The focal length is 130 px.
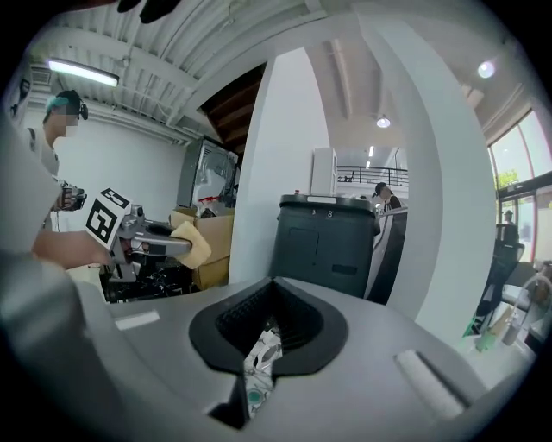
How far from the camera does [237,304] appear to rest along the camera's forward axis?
0.07 metres

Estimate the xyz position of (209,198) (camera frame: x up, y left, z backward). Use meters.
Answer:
(0.160, 0.584, -1.076)

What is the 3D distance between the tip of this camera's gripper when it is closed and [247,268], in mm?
794

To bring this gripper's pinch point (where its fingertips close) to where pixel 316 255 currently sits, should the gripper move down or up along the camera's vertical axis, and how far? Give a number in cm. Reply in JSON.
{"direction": "down", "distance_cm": 13.3}

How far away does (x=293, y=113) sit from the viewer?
1108 mm

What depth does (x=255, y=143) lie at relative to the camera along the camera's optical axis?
2.457ft

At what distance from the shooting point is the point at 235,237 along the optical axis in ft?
2.59

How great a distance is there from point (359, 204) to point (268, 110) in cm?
87.7

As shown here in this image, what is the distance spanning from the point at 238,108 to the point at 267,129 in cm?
138.0

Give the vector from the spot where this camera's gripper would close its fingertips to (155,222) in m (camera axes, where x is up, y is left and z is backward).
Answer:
(0.042, 0.244, -0.110)

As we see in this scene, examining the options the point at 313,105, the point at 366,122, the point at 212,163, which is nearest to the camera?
the point at 212,163

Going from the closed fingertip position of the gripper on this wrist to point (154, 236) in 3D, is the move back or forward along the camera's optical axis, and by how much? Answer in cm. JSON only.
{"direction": "forward", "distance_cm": 6.8}

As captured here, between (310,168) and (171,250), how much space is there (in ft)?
5.80

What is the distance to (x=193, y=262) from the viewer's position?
0.22 meters

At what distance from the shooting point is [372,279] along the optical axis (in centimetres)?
78.6

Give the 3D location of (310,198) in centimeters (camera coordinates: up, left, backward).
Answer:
(8.2, -16.0, -58.0)

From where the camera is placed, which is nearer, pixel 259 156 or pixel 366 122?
pixel 259 156

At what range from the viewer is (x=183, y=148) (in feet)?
8.68

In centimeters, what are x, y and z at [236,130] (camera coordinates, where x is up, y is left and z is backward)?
(149.1, 66.3, -196.5)

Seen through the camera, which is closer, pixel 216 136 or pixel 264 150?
pixel 264 150

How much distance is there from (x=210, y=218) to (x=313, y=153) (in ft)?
5.57

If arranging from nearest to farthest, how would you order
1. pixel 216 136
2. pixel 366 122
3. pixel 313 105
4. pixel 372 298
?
pixel 372 298 → pixel 313 105 → pixel 216 136 → pixel 366 122

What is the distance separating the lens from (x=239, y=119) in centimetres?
167.9

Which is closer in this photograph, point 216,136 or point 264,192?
point 264,192

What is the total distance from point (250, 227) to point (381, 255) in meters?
0.94

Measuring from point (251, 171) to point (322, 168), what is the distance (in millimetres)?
1226

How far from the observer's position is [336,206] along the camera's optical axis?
0.56m
